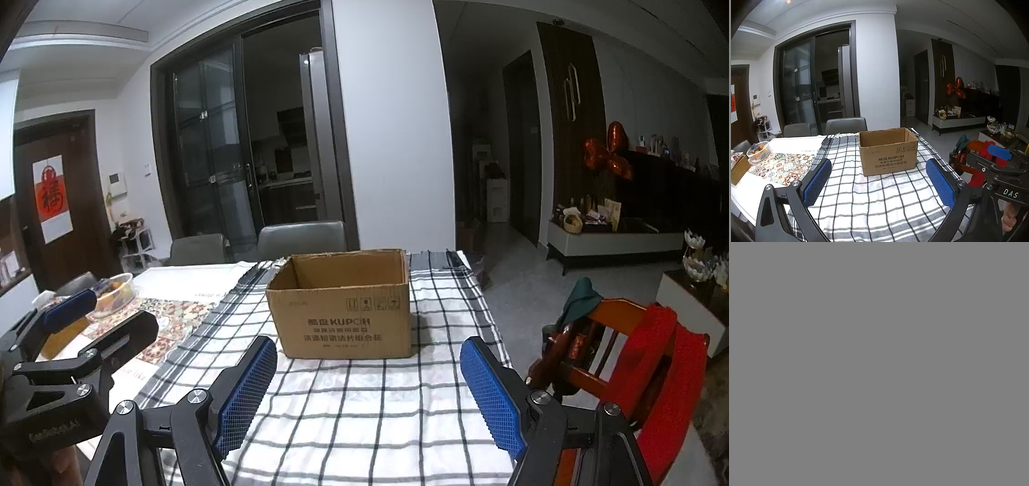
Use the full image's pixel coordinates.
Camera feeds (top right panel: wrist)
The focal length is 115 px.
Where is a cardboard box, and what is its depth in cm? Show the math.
Position in the image: (888, 150)
Endpoints: (859, 154), (917, 148)
Apparent span = √((917 − 859)² + (154 − 148)²) = 58 px
Actual span ≈ 22.8 cm
Depth = focal length × actual span / apparent span = 115 × 22.8 / 58 = 45.2 cm
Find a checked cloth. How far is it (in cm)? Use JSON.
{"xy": [880, 201], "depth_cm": 33.4}
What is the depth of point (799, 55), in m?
1.287
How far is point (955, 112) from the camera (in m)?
2.311
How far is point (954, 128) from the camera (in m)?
2.470
